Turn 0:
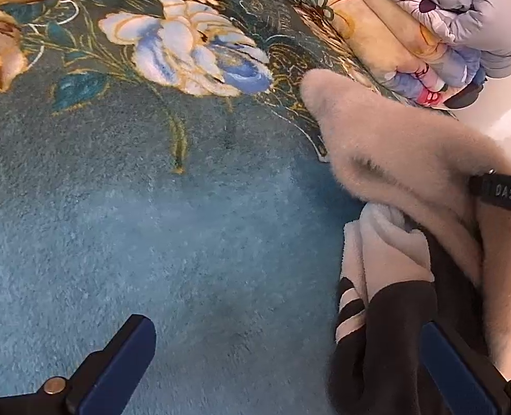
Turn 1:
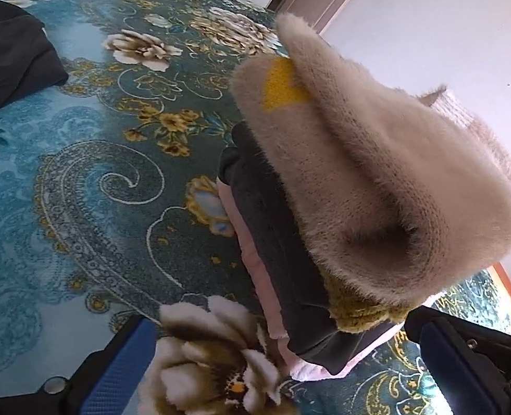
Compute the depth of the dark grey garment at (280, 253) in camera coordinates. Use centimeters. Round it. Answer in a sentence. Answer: The camera sees the dark grey garment at (280, 253) at a depth of 24 centimeters.
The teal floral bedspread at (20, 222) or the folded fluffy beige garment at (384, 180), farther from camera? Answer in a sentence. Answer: Between the teal floral bedspread at (20, 222) and the folded fluffy beige garment at (384, 180), the more distant from the lens is the teal floral bedspread.
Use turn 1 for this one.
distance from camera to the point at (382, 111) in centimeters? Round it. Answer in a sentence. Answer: The point at (382, 111) lies at roughly 17 centimeters from the camera.
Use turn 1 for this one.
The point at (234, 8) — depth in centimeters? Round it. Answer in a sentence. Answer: Along the camera's viewing axis, the point at (234, 8) is 102 centimeters out.
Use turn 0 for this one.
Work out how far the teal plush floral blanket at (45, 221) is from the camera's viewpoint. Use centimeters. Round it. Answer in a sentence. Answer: The teal plush floral blanket at (45, 221) appears at a camera distance of 13 centimeters.
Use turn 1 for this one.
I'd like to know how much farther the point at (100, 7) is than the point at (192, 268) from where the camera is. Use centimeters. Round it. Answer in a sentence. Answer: The range offset of the point at (100, 7) beyond the point at (192, 268) is 27 centimeters.
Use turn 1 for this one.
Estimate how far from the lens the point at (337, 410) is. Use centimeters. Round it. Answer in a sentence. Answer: Along the camera's viewing axis, the point at (337, 410) is 26 centimeters out.
